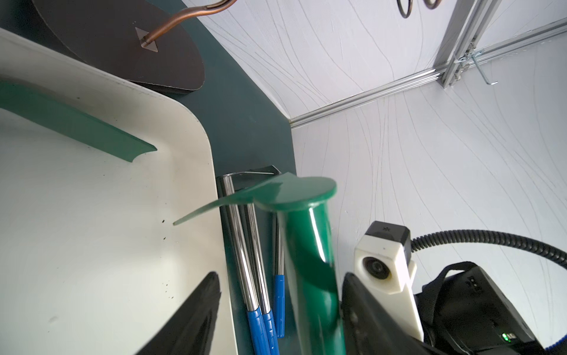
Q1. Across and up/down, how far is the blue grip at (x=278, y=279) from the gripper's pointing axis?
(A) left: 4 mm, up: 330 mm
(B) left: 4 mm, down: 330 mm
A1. B

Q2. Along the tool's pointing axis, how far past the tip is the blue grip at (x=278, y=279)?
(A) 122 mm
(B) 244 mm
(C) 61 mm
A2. B

